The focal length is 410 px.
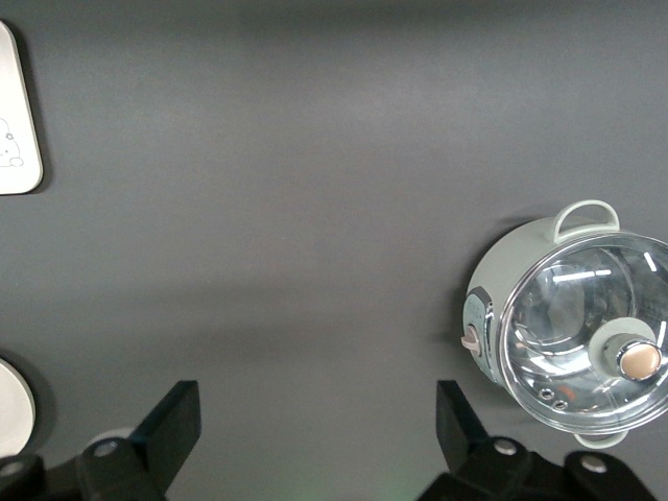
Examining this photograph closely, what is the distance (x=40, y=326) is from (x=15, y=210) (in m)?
0.171

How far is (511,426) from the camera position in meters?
0.620

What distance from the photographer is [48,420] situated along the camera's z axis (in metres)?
0.622

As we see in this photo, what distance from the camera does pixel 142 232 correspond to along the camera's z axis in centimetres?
55.9

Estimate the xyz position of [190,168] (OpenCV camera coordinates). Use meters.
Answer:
(-0.196, -0.112, 0.541)

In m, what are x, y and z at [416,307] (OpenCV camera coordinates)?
(0.115, 0.079, 0.580)

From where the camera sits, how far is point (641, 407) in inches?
17.85

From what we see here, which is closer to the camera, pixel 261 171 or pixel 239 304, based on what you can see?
pixel 261 171

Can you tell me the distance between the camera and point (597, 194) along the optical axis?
545 mm

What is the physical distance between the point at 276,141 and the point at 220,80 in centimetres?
10.3

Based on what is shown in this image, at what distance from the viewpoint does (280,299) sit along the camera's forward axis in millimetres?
579

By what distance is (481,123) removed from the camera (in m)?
0.527

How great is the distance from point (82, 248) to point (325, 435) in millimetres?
450

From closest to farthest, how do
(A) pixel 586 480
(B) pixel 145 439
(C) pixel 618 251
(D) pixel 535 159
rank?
(A) pixel 586 480 < (B) pixel 145 439 < (C) pixel 618 251 < (D) pixel 535 159

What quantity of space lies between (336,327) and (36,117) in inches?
19.43

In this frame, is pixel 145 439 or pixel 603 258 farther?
pixel 603 258

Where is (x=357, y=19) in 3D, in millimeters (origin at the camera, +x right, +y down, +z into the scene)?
(26, -292, 502)

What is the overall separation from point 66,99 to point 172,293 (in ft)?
0.954

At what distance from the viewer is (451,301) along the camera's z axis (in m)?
0.578

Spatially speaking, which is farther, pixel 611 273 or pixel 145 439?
pixel 611 273

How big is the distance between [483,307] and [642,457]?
437 mm

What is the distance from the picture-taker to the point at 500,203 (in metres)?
0.548

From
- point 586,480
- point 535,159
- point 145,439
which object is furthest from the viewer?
point 535,159
